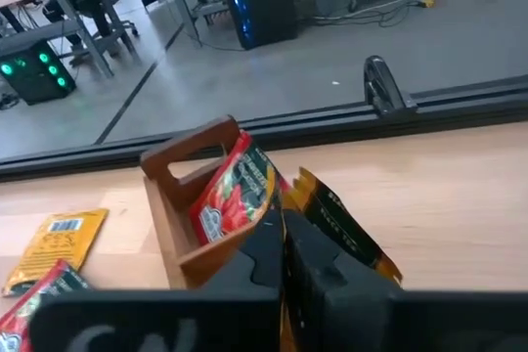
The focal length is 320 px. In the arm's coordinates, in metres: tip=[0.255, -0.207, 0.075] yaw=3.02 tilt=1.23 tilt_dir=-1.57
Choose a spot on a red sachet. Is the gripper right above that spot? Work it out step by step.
Red sachet: at (233, 194)
Where the gripper would land: (325, 331)
Offset right in the picture: about -0.038 m
Offset up in the picture: about 0.071 m
Picture right, in the arm's axes = (cos(yaw), sin(yaw)) = (cos(3.02), sin(3.02)) = (-0.993, 0.121)
Picture up, in the arm's axes = (-sin(yaw), cos(yaw)) = (-0.121, -0.993)
Move = offset right * picture right + offset up * picture up = -0.038 * (-0.993, 0.121) + 0.071 * (-0.121, -0.993) = (0.029, -0.075) m
Target = tip + move = (0.255, -0.207) + (0.029, -0.075) = (0.284, -0.282) m
Length of the move = sqrt(0.029^2 + (-0.075)^2) = 0.080 m
Lined up (within 0.02 m)? 0.080 >= 0.02, so no
